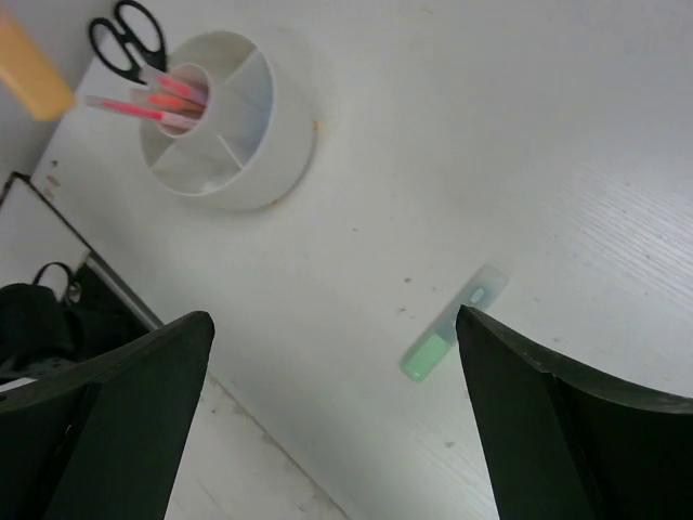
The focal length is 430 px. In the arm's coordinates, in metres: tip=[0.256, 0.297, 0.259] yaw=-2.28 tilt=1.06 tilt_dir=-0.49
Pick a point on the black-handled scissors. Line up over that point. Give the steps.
Black-handled scissors: pixel (123, 35)
Where the gripper would land: (447, 322)
Gap right in the picture ≈ -0.243 m
Gap up in the picture ≈ 0.251 m
Picture right, in the arm's axes = (cos(yaw), sin(yaw)) = (cos(-2.28), sin(-2.28)) = (-0.651, -0.759)
Picture up, in the arm's axes = (-sin(yaw), cos(yaw)) = (0.759, -0.651)
Move = gap right × picture right + gap up × picture up = -0.243 × (-0.651, -0.759) + 0.251 × (0.759, -0.651) = (0.349, 0.021) m
New position = tip + move = (0.256, 0.297) + (0.349, 0.021) = (0.605, 0.318) m
Length of the move = √(0.349² + 0.021²) = 0.350 m
Already lined up (within 0.02 m)? 0.350 ≥ 0.02, so no
